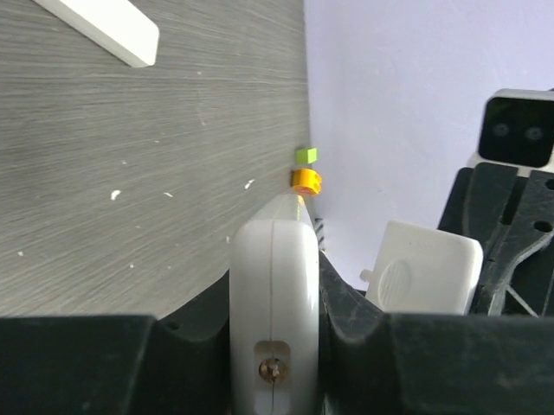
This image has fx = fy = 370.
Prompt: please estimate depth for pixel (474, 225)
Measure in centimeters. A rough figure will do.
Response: 18

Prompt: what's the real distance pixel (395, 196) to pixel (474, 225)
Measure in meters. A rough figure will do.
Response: 0.60

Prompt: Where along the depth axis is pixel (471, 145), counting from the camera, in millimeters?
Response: 679

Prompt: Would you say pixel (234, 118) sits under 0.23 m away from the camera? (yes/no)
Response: No

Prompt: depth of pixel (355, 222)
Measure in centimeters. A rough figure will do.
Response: 80

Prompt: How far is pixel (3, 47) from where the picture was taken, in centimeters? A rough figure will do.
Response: 22

